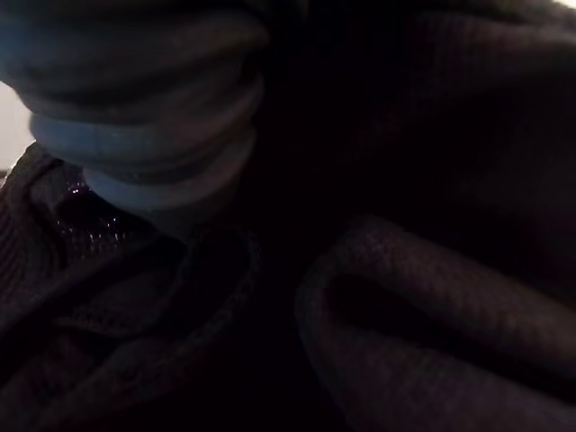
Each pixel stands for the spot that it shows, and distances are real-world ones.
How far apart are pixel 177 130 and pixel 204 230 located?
0.073ft

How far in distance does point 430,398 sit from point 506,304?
21 millimetres

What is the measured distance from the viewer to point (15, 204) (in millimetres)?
74

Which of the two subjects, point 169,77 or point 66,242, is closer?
point 169,77

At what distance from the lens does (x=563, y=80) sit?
5.5 centimetres

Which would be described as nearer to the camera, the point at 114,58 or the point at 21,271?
the point at 114,58

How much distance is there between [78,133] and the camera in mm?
52

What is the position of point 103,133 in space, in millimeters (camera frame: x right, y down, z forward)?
(-31, -17, 51)

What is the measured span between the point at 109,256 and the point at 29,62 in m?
0.041

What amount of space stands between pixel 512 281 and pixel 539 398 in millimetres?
20

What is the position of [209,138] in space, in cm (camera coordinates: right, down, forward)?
(-1.2, -1.7, 5.2)

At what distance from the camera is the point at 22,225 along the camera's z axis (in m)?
0.073

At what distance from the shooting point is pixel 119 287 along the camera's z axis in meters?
0.067

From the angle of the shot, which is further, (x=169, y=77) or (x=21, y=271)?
(x=21, y=271)

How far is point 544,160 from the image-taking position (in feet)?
0.198

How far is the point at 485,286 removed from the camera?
51mm

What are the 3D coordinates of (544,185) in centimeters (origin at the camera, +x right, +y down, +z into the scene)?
(5.8, -0.9, 6.2)

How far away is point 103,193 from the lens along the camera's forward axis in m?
0.059

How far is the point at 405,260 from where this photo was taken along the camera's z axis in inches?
2.14

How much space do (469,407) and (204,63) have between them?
68mm

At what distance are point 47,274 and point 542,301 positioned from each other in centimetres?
10.4
